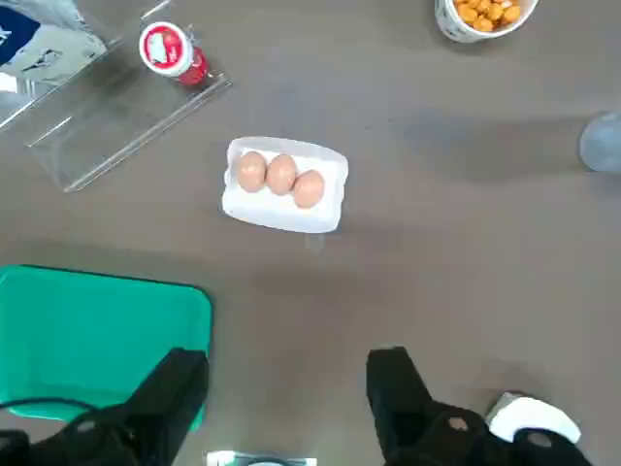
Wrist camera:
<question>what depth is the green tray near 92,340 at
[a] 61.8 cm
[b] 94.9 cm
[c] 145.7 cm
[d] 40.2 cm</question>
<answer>a</answer>
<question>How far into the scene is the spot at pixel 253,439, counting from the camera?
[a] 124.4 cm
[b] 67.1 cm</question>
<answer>b</answer>
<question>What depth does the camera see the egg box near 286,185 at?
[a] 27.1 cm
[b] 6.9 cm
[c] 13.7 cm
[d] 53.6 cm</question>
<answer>d</answer>
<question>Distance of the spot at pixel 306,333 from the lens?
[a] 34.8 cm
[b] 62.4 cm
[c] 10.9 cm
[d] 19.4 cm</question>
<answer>b</answer>
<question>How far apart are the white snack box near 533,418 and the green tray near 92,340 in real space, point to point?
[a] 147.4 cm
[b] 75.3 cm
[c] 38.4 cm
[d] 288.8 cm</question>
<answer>b</answer>
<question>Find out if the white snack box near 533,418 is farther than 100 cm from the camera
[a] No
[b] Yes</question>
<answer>a</answer>
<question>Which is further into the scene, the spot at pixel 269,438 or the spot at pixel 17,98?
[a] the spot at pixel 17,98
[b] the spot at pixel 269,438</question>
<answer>b</answer>
